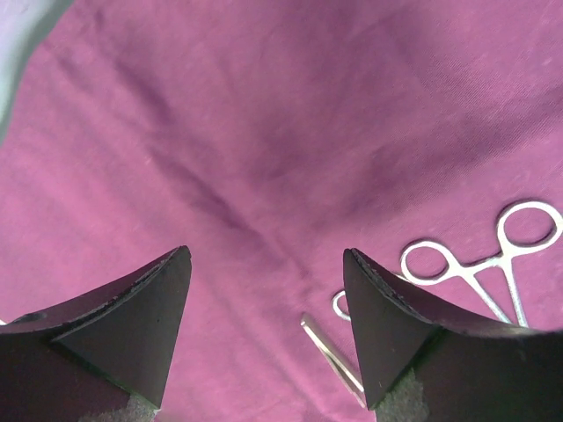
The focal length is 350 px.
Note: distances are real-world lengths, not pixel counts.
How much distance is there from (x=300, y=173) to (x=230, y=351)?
0.553 feet

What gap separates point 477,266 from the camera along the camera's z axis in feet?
0.62

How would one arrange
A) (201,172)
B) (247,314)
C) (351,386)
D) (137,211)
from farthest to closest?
(351,386) > (247,314) > (137,211) > (201,172)

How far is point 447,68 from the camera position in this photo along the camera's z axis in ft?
0.46

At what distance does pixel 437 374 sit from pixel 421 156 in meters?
0.12

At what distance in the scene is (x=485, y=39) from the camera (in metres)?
0.13

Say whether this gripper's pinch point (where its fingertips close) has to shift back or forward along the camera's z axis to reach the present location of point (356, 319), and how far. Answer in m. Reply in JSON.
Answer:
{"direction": "back", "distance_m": 0.023}

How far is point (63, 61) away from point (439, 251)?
0.711 feet

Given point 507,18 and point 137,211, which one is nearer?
point 507,18

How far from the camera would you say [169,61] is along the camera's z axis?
0.16 m

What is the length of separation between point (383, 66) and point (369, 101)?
0.051 ft

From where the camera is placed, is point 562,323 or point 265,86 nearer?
point 265,86

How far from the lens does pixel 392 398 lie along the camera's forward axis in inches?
3.38

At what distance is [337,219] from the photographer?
190mm

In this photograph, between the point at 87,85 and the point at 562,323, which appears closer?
the point at 87,85

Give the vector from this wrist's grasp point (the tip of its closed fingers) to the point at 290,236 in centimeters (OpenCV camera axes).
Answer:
(1.1, -0.4, 5.2)

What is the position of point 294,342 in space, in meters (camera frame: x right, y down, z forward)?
(0.011, 0.093, 0.253)

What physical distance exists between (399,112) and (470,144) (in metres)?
0.04

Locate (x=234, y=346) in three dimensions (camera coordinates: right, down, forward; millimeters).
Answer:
(-35, 103, 270)

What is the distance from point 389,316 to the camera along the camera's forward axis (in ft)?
0.29

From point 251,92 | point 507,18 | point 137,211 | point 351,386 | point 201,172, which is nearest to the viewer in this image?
point 507,18

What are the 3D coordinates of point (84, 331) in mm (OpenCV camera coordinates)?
(-40, 24, 69)

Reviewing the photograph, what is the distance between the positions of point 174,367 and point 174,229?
0.15 m

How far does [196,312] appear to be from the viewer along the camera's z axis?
0.26 meters

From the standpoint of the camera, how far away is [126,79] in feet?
0.55

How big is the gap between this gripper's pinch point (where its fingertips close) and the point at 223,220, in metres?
0.06

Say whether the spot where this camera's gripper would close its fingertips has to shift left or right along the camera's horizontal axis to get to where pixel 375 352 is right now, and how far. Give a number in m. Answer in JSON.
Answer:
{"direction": "right", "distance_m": 0.033}
